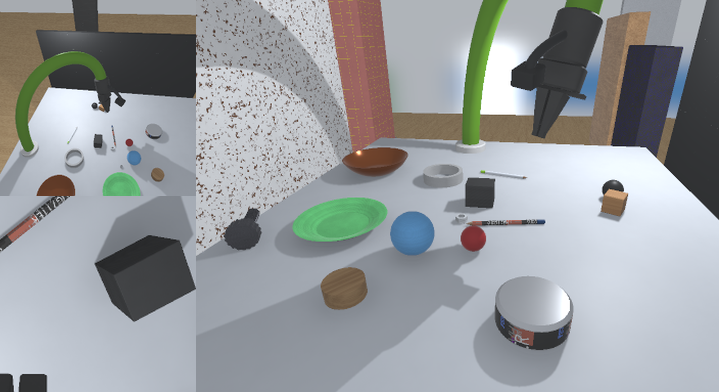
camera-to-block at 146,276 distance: 21.8 centimeters
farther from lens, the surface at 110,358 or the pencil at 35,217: the surface at 110,358
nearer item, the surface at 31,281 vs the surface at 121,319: the surface at 31,281
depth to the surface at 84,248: 24.4 centimeters
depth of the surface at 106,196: 23.8 centimeters
